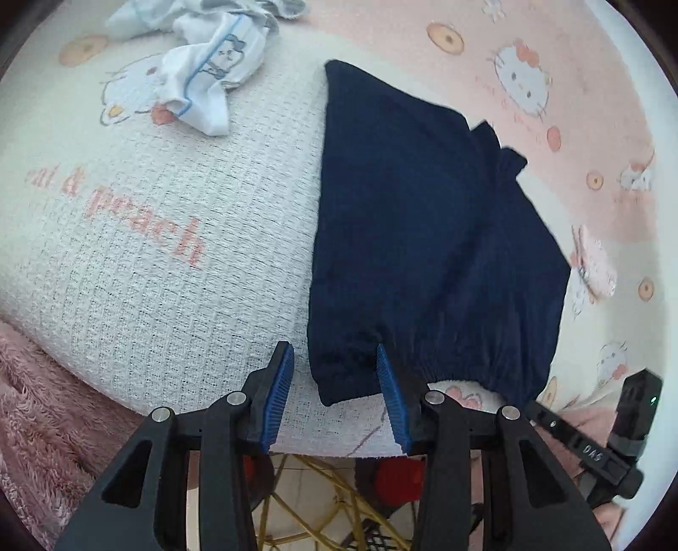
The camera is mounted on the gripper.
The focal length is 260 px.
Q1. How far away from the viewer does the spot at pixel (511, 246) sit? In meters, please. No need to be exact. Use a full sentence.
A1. The spot at pixel (511, 246) is at a depth of 0.21 m.

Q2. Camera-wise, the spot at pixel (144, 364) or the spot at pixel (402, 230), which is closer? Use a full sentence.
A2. Between the spot at pixel (144, 364) and the spot at pixel (402, 230), the one closer to the camera is the spot at pixel (144, 364).

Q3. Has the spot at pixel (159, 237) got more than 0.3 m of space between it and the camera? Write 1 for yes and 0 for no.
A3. 0

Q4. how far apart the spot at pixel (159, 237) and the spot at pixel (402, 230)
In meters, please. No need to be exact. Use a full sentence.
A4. The distance separating the spot at pixel (159, 237) and the spot at pixel (402, 230) is roughly 0.15 m.

